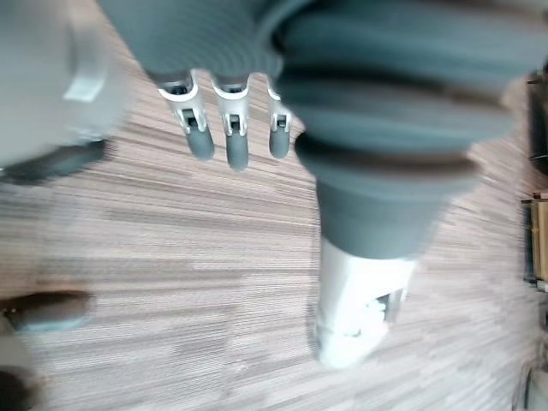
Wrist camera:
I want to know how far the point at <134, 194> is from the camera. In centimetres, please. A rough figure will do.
55 centimetres.
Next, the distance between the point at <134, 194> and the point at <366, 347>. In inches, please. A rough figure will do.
22 inches.
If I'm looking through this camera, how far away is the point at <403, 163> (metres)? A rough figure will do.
0.07 metres.
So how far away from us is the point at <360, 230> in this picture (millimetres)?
90 millimetres.
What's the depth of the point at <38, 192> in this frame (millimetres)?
462 millimetres.
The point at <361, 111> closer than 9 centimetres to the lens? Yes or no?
Yes.
